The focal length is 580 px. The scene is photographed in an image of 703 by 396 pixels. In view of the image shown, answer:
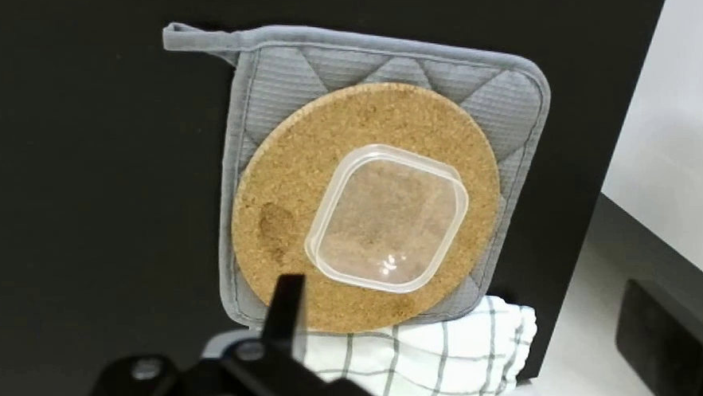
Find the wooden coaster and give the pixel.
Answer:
(275,175)

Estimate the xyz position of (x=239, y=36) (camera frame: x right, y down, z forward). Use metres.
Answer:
(-0.060, -0.087, 0.320)

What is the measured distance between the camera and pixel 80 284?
374mm

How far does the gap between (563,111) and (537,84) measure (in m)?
0.04

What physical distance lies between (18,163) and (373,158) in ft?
0.66

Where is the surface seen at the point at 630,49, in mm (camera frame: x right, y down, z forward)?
(186, -98, 396)

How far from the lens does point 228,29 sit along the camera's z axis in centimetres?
32.2

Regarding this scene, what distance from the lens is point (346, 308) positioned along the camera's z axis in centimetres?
40.9

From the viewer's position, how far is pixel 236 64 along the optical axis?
1.072ft

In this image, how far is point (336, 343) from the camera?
0.43 meters

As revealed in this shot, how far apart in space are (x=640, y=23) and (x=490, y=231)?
0.17 m

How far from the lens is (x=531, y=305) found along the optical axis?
1.641 ft

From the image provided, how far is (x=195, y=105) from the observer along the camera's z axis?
33.7cm

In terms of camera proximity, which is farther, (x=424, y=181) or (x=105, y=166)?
(x=424, y=181)

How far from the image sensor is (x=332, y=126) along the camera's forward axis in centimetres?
34.5

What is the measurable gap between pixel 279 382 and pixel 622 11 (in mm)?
367

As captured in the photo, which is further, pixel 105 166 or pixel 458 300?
pixel 458 300
